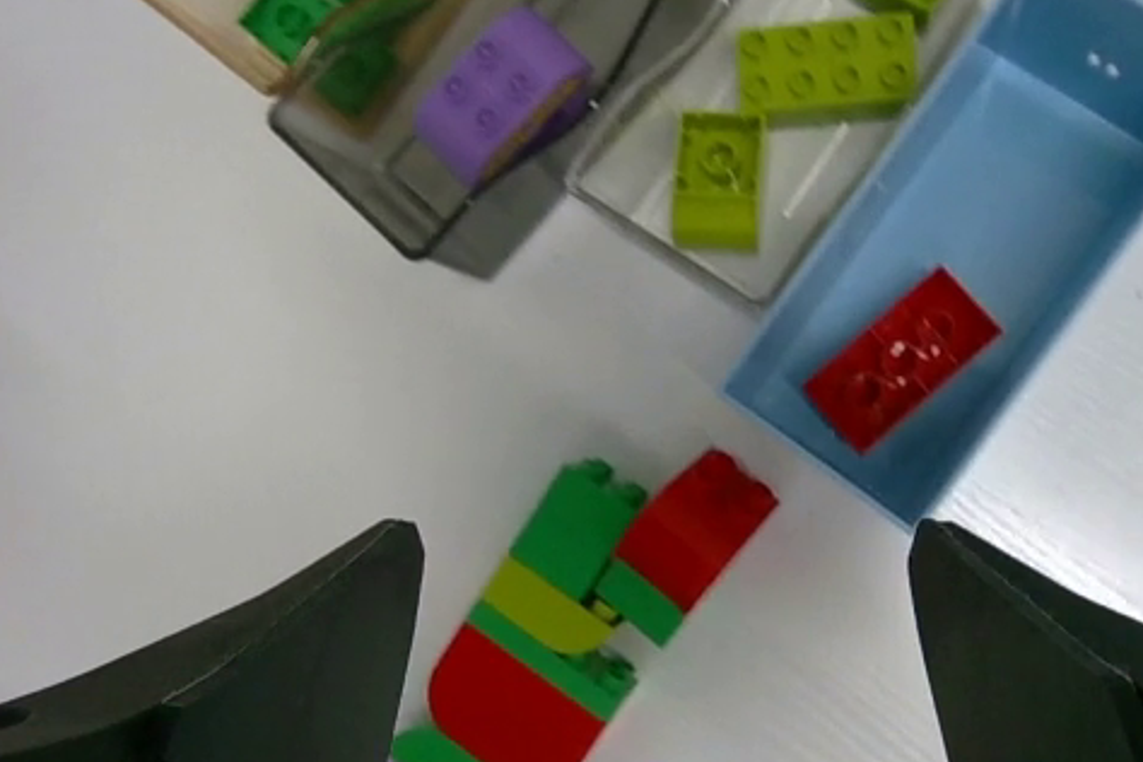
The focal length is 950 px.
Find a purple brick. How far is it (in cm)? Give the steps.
Position in the image: (522, 73)
Opposite edges: (439, 156), (561, 35)
Size in the image = sqrt((561 - 439)^2 + (156 - 35)^2) = 172 px
Real size ≈ 6.0 cm
Distance = focal length * real size / size in the image = 950 * 6.0 / 172 = 33.1 cm
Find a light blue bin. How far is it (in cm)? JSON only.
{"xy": [1018, 174], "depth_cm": 34.3}
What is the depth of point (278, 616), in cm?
10.2
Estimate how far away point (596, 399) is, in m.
0.367
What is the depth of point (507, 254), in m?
0.371
